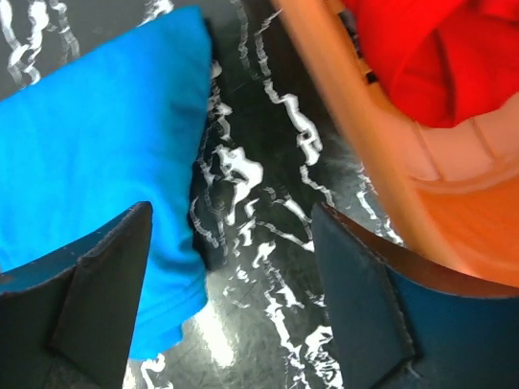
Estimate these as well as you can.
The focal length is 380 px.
Which side of the image would the bright blue t-shirt near (78, 178) move toward on its way to the brighter red t-shirt near (422, 15), the left or the right?
(A) right
(B) left

(A) right

Going by the picture alone, is the bright blue t-shirt near (78, 178) up or down from the brighter red t-shirt near (422, 15)? Choose one.
(A) down
(B) up

(A) down

Does a 4cm forward stroke of the gripper leave the fingertips short of the bright blue t-shirt near (78, 178)?
(A) Yes
(B) No

(A) Yes

